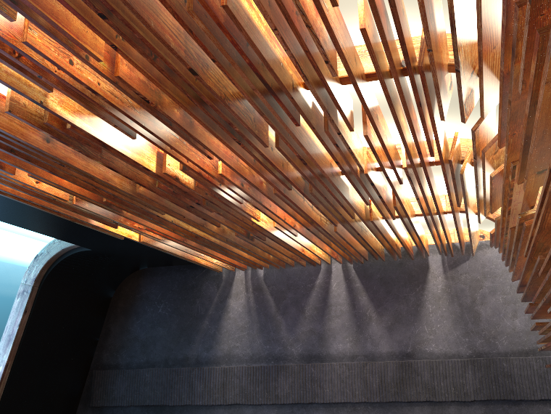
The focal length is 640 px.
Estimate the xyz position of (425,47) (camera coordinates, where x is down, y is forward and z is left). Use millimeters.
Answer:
(-755, 2943, -716)

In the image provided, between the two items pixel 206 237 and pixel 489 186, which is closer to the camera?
pixel 489 186

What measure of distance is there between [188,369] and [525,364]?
163 inches

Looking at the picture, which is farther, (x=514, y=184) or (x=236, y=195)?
(x=236, y=195)

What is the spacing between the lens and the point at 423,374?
760 cm

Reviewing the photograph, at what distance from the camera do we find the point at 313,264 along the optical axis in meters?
8.15

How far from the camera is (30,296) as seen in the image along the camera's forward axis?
7.60 meters

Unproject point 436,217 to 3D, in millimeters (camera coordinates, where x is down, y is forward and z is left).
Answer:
(101, 6237, -1577)

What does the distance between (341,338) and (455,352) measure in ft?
4.49

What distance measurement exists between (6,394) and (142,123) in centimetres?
523

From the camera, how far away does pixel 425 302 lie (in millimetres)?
7795

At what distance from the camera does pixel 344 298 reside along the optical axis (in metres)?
8.12

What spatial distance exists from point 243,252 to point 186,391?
84.0 inches

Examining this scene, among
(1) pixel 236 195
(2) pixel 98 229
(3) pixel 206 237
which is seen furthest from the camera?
(3) pixel 206 237

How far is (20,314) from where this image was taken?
755cm

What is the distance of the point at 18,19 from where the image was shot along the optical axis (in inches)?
107

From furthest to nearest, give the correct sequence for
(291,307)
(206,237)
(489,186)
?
(291,307) > (206,237) > (489,186)

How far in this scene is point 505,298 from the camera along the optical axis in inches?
296

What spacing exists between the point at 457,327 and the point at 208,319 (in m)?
3.18

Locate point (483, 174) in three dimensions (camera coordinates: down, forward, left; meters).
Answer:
(-0.22, 4.28, -1.41)

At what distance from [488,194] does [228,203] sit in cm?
206

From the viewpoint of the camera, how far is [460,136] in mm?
5597
